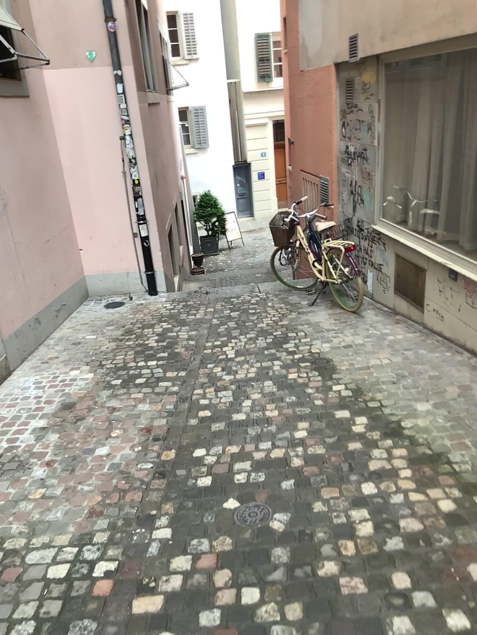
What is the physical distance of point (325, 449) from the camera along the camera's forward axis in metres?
3.02

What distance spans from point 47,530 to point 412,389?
2.44 m

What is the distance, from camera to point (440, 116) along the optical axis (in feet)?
14.9

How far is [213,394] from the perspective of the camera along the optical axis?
3949 mm

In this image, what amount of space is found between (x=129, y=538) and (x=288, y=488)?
812 mm

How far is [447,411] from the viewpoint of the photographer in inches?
129

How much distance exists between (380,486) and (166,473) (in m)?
1.16

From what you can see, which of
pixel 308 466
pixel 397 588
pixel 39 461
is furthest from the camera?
pixel 39 461

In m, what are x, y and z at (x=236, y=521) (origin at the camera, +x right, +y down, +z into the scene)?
(-0.01, 1.00, 2.49)

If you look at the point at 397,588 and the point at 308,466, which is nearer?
the point at 397,588

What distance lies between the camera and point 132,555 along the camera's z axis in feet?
7.67

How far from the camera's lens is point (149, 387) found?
4.17 m

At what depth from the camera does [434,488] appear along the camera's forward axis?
8.34 feet

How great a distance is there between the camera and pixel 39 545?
8.05ft

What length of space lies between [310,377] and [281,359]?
47 cm

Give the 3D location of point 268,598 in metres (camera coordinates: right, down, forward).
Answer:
(0.12, 1.10, 2.02)

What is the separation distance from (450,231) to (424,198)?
0.48 m

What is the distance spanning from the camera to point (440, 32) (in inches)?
153

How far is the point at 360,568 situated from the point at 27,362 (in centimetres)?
384

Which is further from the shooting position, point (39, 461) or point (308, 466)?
point (39, 461)

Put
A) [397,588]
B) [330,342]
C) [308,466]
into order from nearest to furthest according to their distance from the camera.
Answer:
[397,588] → [308,466] → [330,342]

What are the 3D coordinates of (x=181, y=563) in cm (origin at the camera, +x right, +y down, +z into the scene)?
(-24, 108, 226)

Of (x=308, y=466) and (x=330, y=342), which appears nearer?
(x=308, y=466)
